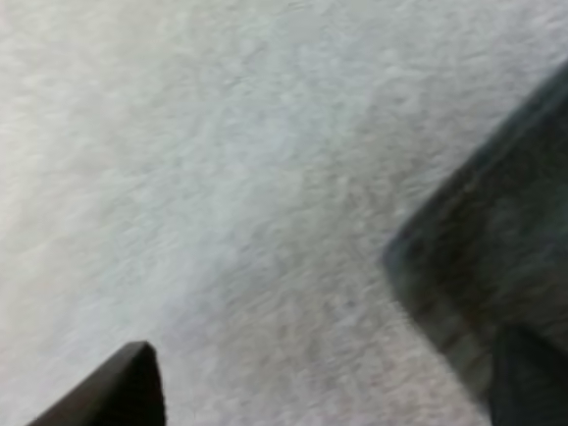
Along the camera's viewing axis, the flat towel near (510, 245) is 17.0 cm out.
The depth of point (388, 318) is 18.9 cm.
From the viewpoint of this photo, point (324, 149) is 20.1 cm away.
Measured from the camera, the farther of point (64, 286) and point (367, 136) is point (64, 286).
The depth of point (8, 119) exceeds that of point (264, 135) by 7.2 cm.
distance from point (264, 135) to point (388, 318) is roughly 7.7 cm
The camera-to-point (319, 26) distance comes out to 20.1 cm.
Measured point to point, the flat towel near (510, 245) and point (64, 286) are 19.1 cm apart.
